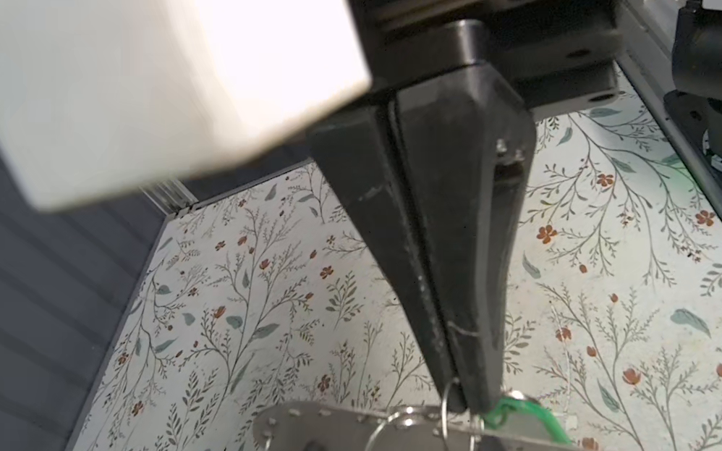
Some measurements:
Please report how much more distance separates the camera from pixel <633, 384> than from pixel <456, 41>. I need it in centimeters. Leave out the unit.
24.7
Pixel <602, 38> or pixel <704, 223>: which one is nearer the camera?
pixel <602, 38>
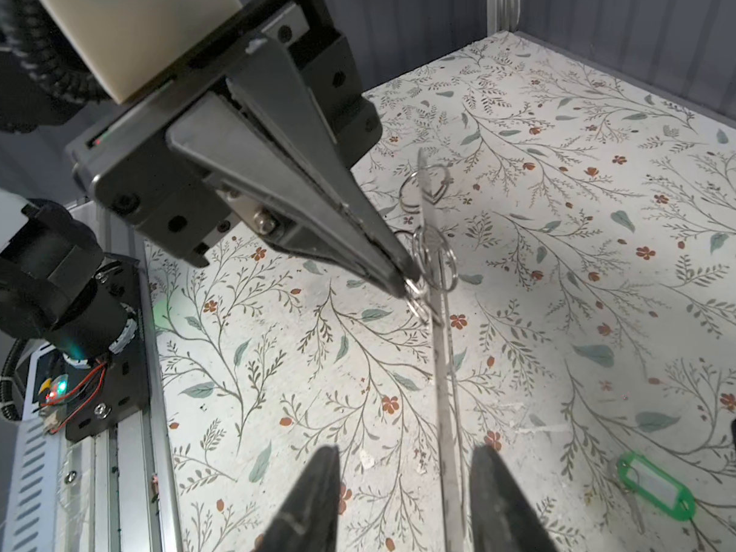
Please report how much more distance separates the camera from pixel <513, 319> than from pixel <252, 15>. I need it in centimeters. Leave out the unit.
23.9
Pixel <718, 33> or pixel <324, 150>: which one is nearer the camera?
pixel <324, 150>
